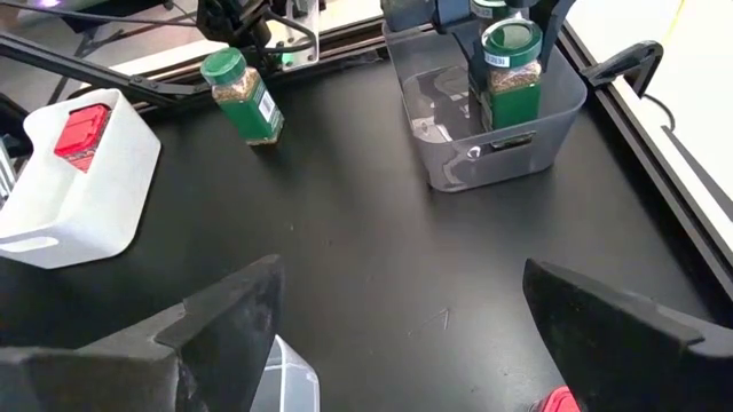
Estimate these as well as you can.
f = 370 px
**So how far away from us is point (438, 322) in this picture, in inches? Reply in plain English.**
The distance from the camera to point (438, 322) is 12 in.

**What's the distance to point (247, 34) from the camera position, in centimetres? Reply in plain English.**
Point (247, 34) appears at a camera distance of 46 cm.

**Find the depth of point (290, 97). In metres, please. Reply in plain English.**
Point (290, 97) lies at roughly 0.49 m from the camera.

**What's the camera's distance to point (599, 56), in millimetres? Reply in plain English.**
The distance from the camera to point (599, 56) is 380 mm.

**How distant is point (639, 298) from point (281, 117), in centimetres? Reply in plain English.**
Measured in 3D, the distance from point (281, 117) to point (639, 298) is 43 cm.

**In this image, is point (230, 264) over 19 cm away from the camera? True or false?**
True

